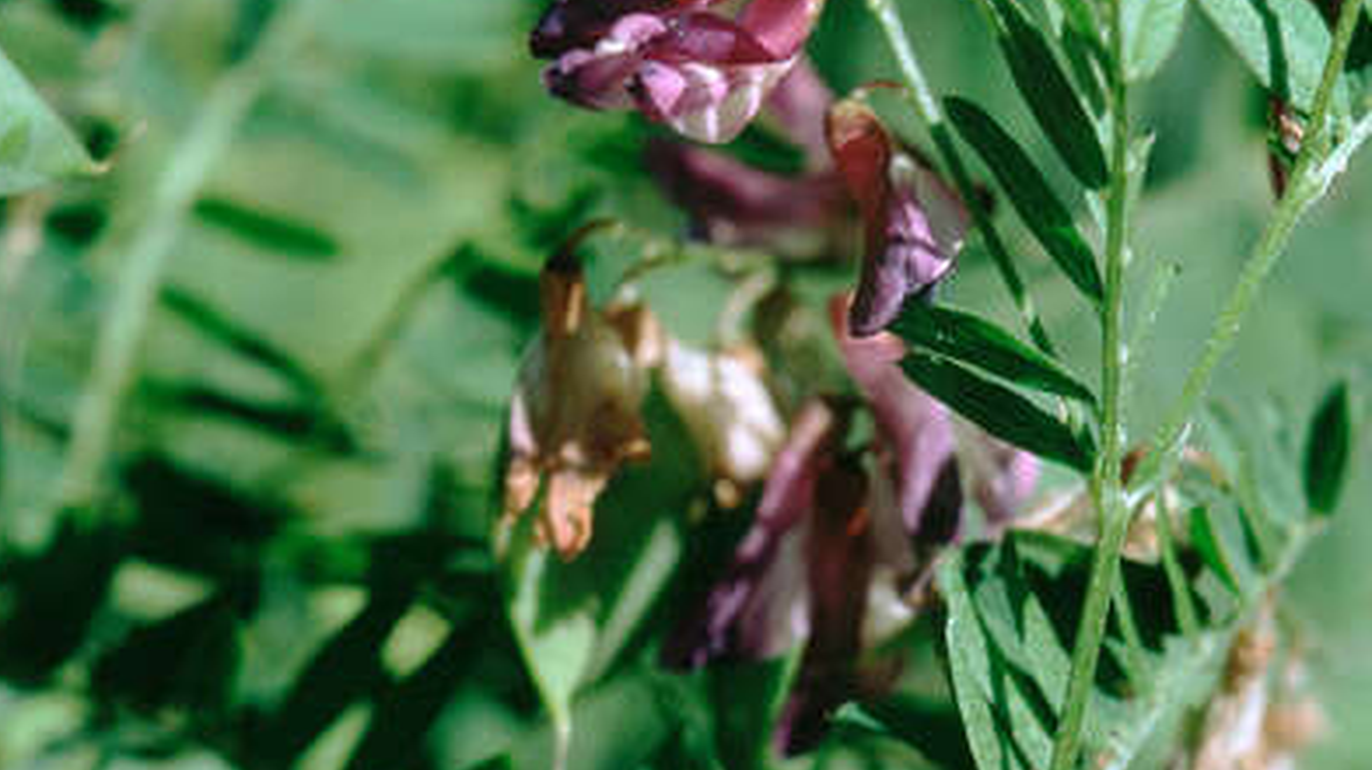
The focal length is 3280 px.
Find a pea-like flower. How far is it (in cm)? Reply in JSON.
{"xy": [848, 533], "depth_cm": 19.8}
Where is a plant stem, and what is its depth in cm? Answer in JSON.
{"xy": [939, 131], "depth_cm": 17.9}
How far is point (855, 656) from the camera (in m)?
0.198
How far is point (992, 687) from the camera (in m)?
0.180
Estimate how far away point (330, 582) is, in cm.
22.6
